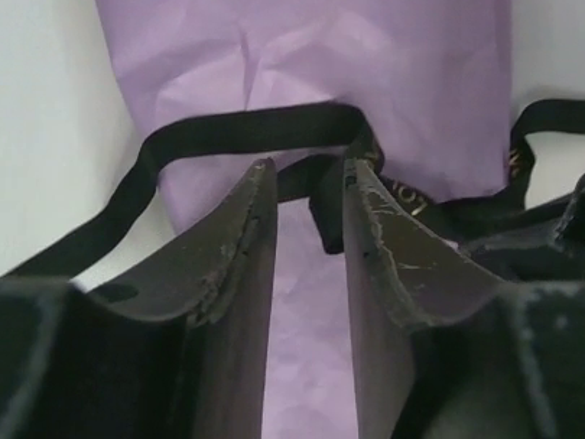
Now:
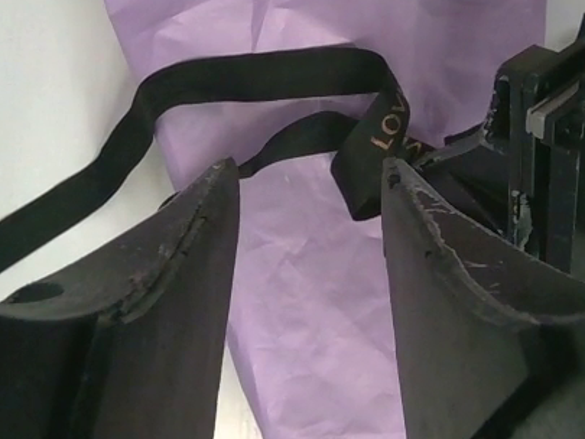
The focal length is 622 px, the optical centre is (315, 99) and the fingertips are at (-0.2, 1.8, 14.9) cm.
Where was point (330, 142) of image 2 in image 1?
[315, 188]
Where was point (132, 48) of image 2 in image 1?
[137, 108]
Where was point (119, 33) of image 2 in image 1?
[125, 95]
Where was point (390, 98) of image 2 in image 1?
[366, 145]
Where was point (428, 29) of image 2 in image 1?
[401, 85]
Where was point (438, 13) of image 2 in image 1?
[410, 71]
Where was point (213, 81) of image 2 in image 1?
[210, 136]
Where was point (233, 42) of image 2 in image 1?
[227, 101]
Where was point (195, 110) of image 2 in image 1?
[194, 163]
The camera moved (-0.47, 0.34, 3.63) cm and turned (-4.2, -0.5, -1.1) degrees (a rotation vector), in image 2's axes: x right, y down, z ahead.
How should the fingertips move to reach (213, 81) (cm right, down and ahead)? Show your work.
Same point in image 1: (210, 136)
Lens distortion: small
With the camera's turn undone = (210, 136) rotated by (4.2, 0.5, 1.1) degrees = (215, 88)
Shift in y = 88 − 81 = 7 px, too small to triangulate
Estimated depth ≈ 30.8 cm
Right of the camera = (x − centre x) × depth / focal length = (213 − 315) × 30.8 / 622 = -5.1 cm
Down from the camera = (y − centre y) × depth / focal length = (81 − 99) × 30.8 / 622 = -0.9 cm
From the fingertips = (right, down, depth) − fingertips = (-5.1, -0.9, 30.8) − (-0.2, 1.8, 14.9) = (-4.9, -2.7, 15.9) cm
Is that point where the fingertips would close? no
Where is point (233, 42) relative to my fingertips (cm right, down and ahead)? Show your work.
Same point in image 1: (227, 101)
Lens distortion: small
With the camera's turn undone = (227, 101) rotated by (4.2, 0.5, 1.1) degrees = (233, 54)
Shift in y = 54 − 42 = 12 px
Pixels from centre = 54 − 99 = -45 px
Depth = (focal length × move down − pixels from centre × move ahead) / shift = (622 × 0.34 − (-45) × 3.63) / 12 = (211.48 − (-163.35)) / 12 = 374.83 / 12 = 31.2 cm
Right of the camera = (x − centre x) × depth / focal length = (233 − 315) × 31.2 / 622 = -4.1 cm
Down from the camera = (y − centre y) × depth / focal length = (42 − 99) × 31.2 / 622 = -2.9 cm
From the fingertips = (right, down, depth) − fingertips = (-4.1, -2.9, 31.2) − (-0.2, 1.8, 14.9) = (-3.9, -4.7, 16.3) cm
Is that point where the fingertips would close? no
